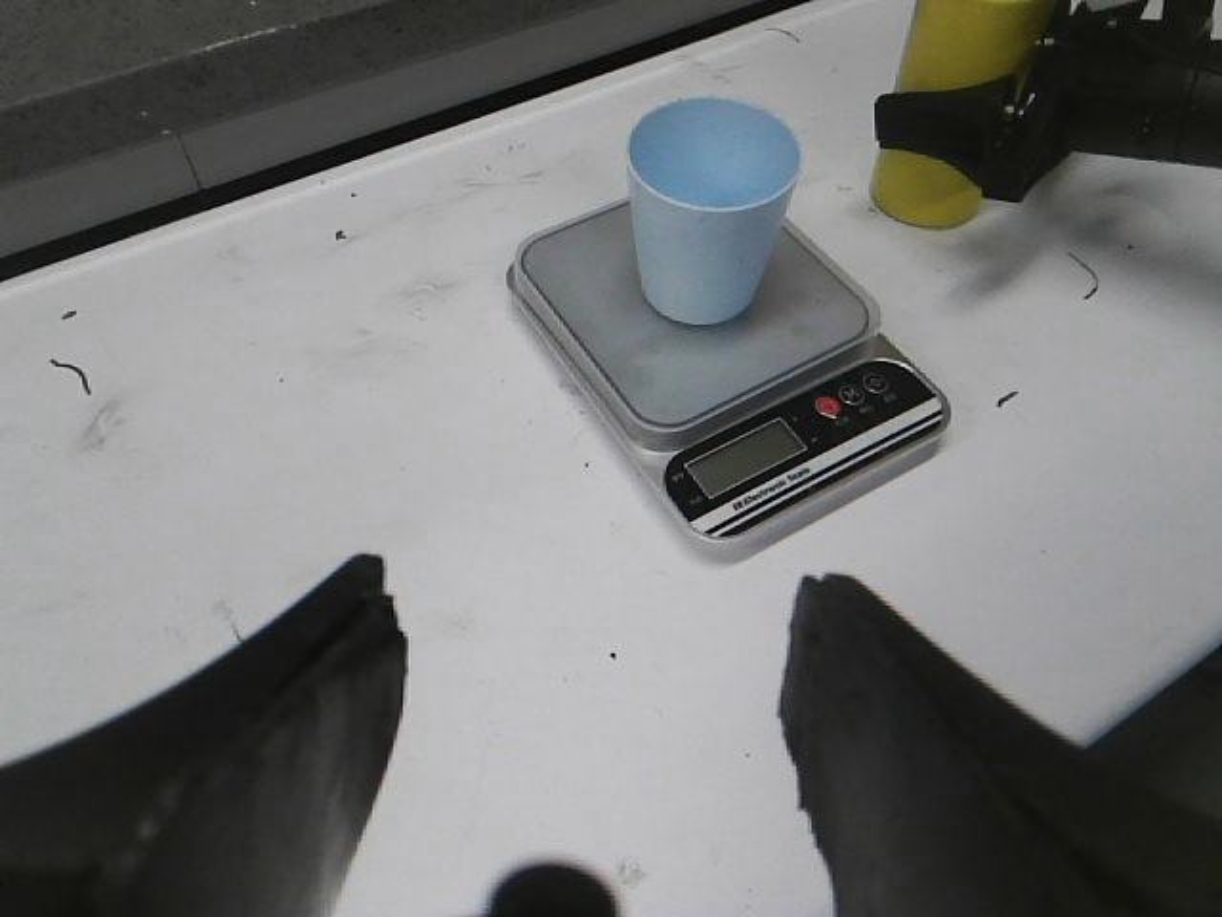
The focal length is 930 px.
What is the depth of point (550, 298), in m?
0.463
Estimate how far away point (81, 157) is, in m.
0.494
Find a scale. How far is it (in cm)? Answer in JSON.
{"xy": [766, 419], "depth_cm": 43.6}
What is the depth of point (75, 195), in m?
0.514
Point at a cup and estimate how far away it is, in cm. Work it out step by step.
Position in the image: (715, 163)
Edge pixels: (714, 98), (714, 323)
Apparent span = 323 - 98 = 225 px
True span: about 10.1 cm
Depth = focal length * true span / apparent span = 930 * 10.1 / 225 = 41.7 cm
